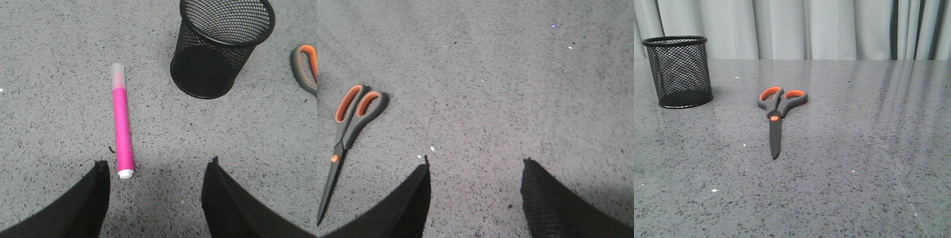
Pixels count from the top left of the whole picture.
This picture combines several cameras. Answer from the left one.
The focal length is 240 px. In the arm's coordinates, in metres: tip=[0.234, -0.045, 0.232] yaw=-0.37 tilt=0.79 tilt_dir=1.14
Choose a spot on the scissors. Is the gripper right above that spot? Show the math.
Scissors: pixel (306, 64)
Where the gripper would land: (145, 199)
Gap right in the image ≈ 0.204 m
Gap up in the image ≈ 0.174 m
Image right, in the arm's axes = (cos(yaw), sin(yaw)) = (cos(-0.37), sin(-0.37)) = (0.932, -0.362)
Image up, in the arm's axes = (-sin(yaw), cos(yaw)) = (0.362, 0.932)
Move = gap right × image right + gap up × image up = 0.204 × (0.932, -0.362) + 0.174 × (0.362, 0.932) = (0.253, 0.088) m
Target = tip + move = (0.234, -0.045) + (0.253, 0.088) = (0.487, 0.043) m
Length of the move = √(0.253² + 0.088²) = 0.268 m
Lined up (within 0.02 m)? 0.268 ≥ 0.02, so no
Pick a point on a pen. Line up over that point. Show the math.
Pen: pixel (122, 127)
Where the gripper would land: (145, 199)
Gap right in the image ≈ -0.027 m
Gap up in the image ≈ 0.068 m
Image right, in the arm's axes = (cos(yaw), sin(yaw)) = (cos(-0.37), sin(-0.37)) = (0.932, -0.362)
Image up, in the arm's axes = (-sin(yaw), cos(yaw)) = (0.362, 0.932)
Move = gap right × image right + gap up × image up = -0.027 × (0.932, -0.362) + 0.068 × (0.362, 0.932) = (-0.001, 0.073) m
Target = tip + move = (0.234, -0.045) + (-0.001, 0.073) = (0.233, 0.028) m
Length of the move = √((-0.001)² + 0.073²) = 0.073 m
Lined up to begin with (within 0.02 m)? 0.073 ≥ 0.02, so no
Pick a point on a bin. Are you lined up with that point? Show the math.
Bin: pixel (221, 44)
Where the gripper would land: (145, 199)
Gap right in the image ≈ 0.055 m
Gap up in the image ≈ 0.118 m
Image right, in the arm's axes = (cos(yaw), sin(yaw)) = (cos(-0.37), sin(-0.37)) = (0.932, -0.362)
Image up, in the arm's axes = (-sin(yaw), cos(yaw)) = (0.362, 0.932)
Move = gap right × image right + gap up × image up = 0.055 × (0.932, -0.362) + 0.118 × (0.362, 0.932) = (0.094, 0.090) m
Target = tip + move = (0.234, -0.045) + (0.094, 0.090) = (0.328, 0.045) m
Length of the move = √(0.094² + 0.090²) = 0.130 m
Lined up (within 0.02 m)? 0.130 ≥ 0.02, so no
